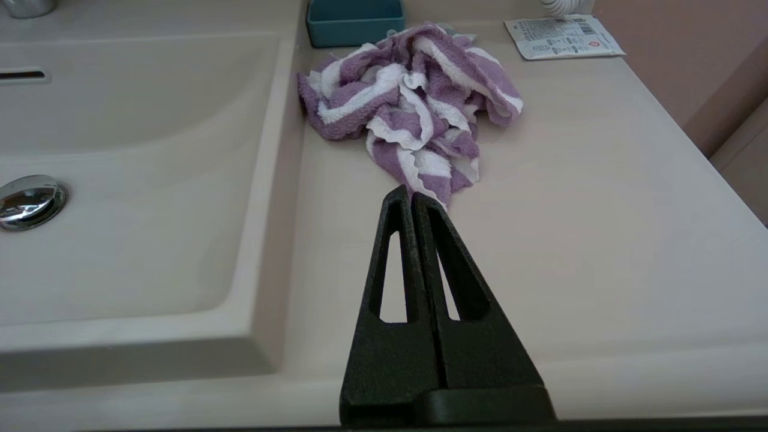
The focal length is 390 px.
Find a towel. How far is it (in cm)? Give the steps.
Pixel: (401, 93)
Edges: (370, 156), (448, 33)
Size in the image = sqrt((448 - 370)^2 + (156 - 33)^2) = 146 px
Real size ≈ 12.5 cm
Depth = focal length * real size / size in the image = 390 * 12.5 / 146 = 33.4 cm
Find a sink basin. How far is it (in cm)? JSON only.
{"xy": [142, 284], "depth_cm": 33.2}
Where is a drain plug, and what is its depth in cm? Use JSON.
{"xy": [33, 197], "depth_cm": 39.9}
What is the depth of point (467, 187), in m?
0.341
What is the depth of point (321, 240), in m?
0.314
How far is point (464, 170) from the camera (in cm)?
34.1
